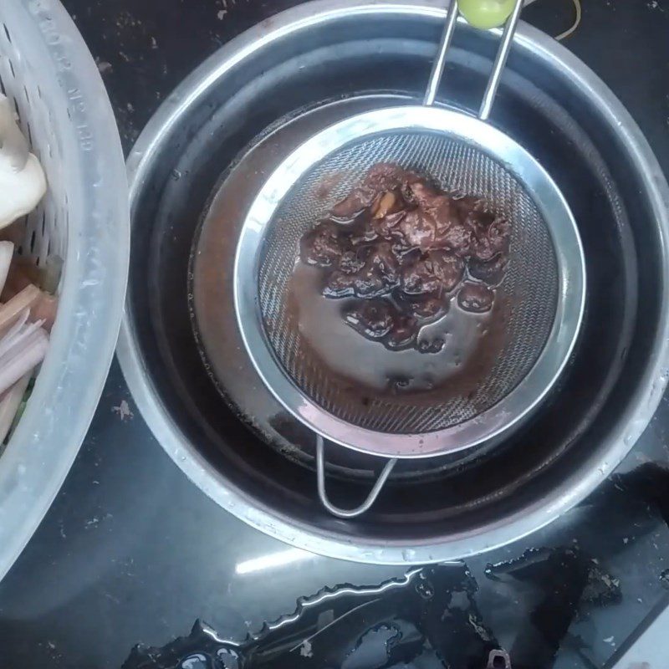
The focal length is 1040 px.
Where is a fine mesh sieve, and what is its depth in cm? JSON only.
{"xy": [509, 295], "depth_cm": 45.8}
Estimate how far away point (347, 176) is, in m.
0.448
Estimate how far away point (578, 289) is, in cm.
42.8
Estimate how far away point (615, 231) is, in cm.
44.4
